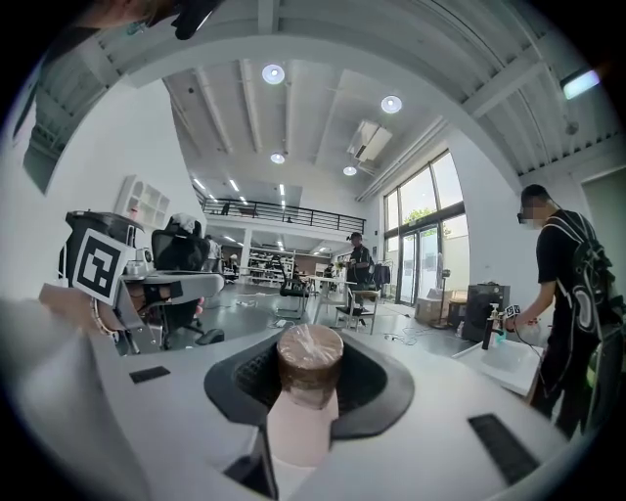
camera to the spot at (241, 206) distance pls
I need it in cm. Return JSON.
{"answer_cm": 647.6}
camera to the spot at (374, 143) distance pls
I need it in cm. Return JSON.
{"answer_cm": 419.5}
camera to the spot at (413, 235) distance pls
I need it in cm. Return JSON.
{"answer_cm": 452.6}
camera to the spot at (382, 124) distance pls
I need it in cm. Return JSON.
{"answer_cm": 379.7}
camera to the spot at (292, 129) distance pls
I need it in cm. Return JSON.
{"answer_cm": 495.0}
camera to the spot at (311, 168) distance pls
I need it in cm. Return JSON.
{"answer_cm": 690.0}
